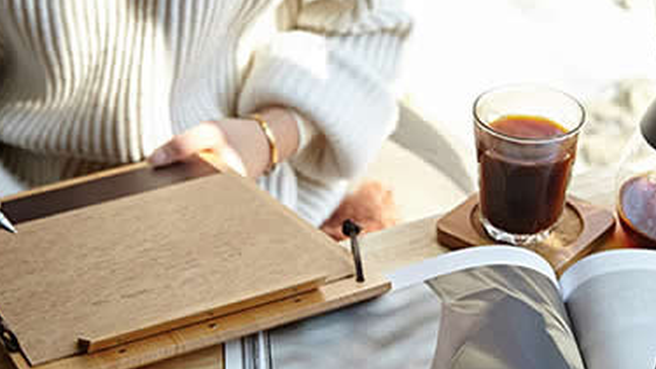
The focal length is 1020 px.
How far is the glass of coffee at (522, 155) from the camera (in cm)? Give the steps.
Opposite edges: (528, 85), (528, 243)
Real size ≈ 11.5 cm
Size in the image = 243 − 85 = 158 px
Depth = focal length × real size ÷ size in the image = 1020 × 11.5 ÷ 158 = 74.2 cm
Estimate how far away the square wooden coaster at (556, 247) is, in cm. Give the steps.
Opposite edges: (435, 228), (612, 233)
Real size ≈ 13.3 cm
Size in the image = √((612 − 435)² + (233 − 228)²) = 177 px
Depth = focal length × real size ÷ size in the image = 1020 × 13.3 ÷ 177 = 76.6 cm
